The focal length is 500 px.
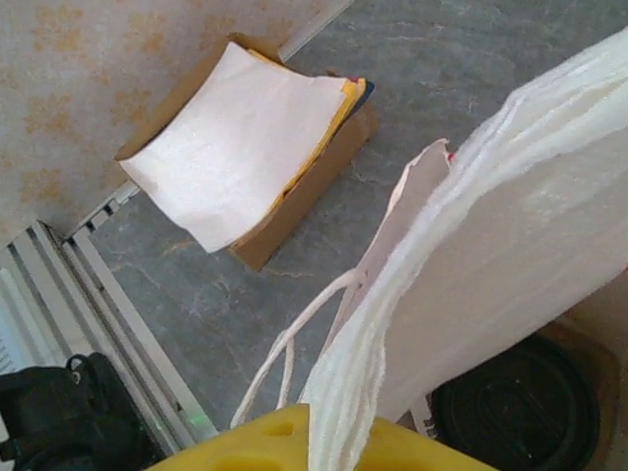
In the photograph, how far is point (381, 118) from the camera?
54.2 centimetres

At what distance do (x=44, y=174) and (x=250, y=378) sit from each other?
0.362m

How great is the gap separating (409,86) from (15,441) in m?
0.480

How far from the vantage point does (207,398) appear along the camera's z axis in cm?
46.5

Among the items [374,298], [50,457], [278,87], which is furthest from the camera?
[278,87]

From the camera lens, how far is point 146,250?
0.560m

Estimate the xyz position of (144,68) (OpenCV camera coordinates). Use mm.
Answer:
(-201, -199, 596)

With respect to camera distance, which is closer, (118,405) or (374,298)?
(374,298)

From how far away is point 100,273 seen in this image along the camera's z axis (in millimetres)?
569

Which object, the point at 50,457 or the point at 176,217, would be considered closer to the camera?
the point at 50,457

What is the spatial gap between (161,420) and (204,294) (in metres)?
0.127

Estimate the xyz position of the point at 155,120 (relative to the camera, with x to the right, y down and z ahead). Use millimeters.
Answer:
(-184, -133, 580)

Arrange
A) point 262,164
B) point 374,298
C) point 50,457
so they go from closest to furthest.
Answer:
point 374,298
point 50,457
point 262,164

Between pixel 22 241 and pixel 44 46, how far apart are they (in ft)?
0.805

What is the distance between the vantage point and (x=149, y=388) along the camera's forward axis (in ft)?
1.598

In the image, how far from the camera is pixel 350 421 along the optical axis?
60 millimetres

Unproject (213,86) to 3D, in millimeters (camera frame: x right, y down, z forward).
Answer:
(-117, -174, 585)

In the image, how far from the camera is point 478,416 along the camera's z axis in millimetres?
266

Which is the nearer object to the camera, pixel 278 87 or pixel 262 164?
pixel 262 164

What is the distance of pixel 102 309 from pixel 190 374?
14.3 cm

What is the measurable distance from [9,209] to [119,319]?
8.15 inches

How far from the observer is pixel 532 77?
50.7cm

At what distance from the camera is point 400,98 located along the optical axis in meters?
0.545
